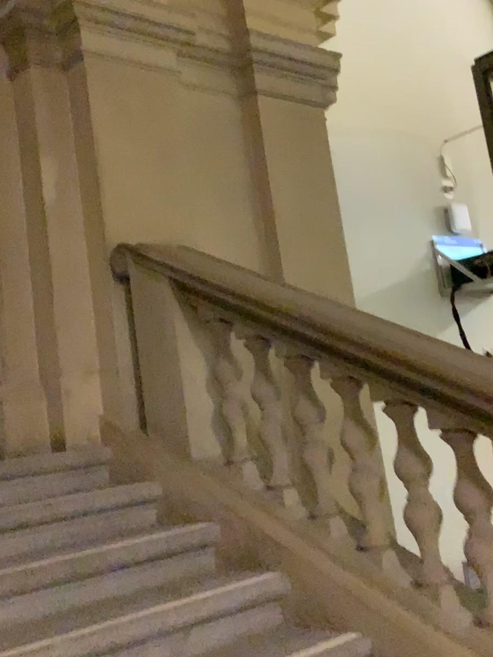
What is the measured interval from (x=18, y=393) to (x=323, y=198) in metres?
1.97

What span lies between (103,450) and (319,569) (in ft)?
4.02

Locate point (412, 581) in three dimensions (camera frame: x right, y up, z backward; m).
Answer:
(0.50, -0.76, -2.73)

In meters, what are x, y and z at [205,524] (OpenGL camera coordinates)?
(-0.15, -0.70, -3.18)

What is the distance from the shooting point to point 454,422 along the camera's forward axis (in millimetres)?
2566

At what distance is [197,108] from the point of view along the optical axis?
4.30m

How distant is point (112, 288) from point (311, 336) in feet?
3.81

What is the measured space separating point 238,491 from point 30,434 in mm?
1013

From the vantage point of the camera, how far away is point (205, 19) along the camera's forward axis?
14.3ft

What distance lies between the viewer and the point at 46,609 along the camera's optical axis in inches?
101

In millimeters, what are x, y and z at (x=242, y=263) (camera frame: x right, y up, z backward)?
(-23, 336, -4474)

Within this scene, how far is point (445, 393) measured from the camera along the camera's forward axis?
8.29 ft

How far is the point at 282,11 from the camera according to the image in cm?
466

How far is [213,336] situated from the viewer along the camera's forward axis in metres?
3.45

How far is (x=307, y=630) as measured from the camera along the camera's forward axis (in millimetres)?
2810

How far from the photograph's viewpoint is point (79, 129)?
12.5 feet

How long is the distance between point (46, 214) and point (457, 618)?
2.28 metres
